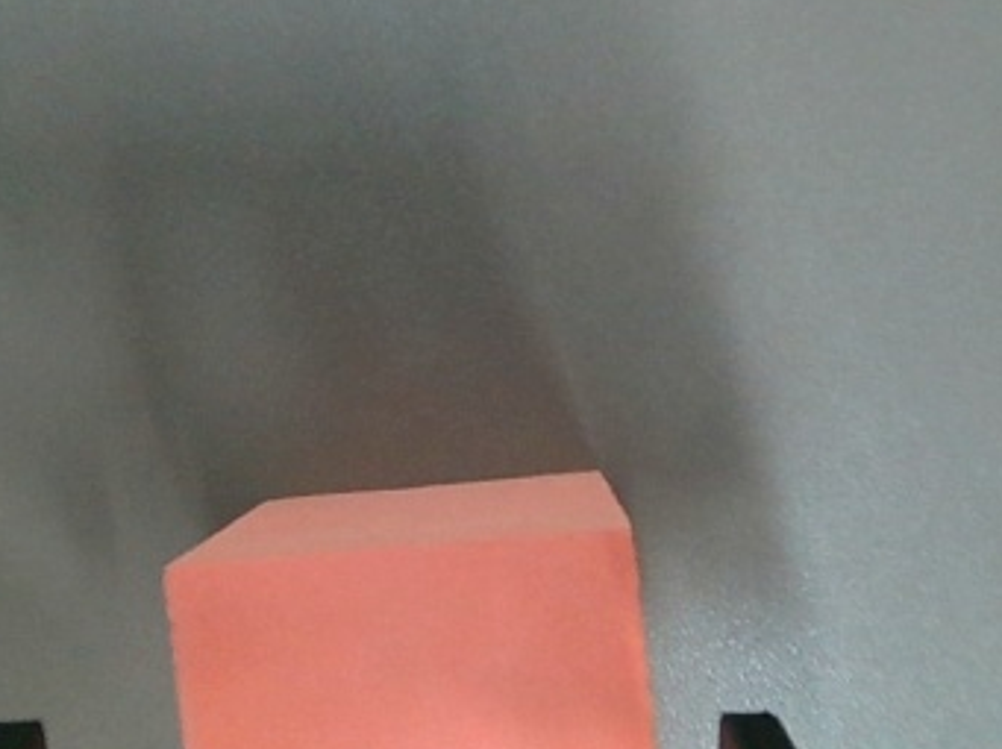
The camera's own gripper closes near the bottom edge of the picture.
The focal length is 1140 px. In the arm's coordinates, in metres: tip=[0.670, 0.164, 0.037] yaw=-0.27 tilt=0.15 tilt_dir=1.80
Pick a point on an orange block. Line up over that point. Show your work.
Orange block: pixel (424, 735)
Spot straight below the gripper: (387, 735)
Gap right in the image ≈ 0.007 m
Gap up in the image ≈ 0.006 m
Image right, in the arm's axes = (cos(yaw), sin(yaw)) = (cos(-0.27), sin(-0.27)) = (0.964, -0.267)
Image up, in the arm's axes = (-sin(yaw), cos(yaw)) = (0.267, 0.964)
Move = gap right × image right + gap up × image up = 0.007 × (0.964, -0.267) + 0.006 × (0.267, 0.964) = (0.008, 0.004) m
New position = tip + move = (0.670, 0.164) + (0.008, 0.004) = (0.678, 0.168) m
Length of the move = √(0.008² + 0.004²) = 0.009 m
Already lined up (within 0.02 m)? 0.009 < 0.02, so yes
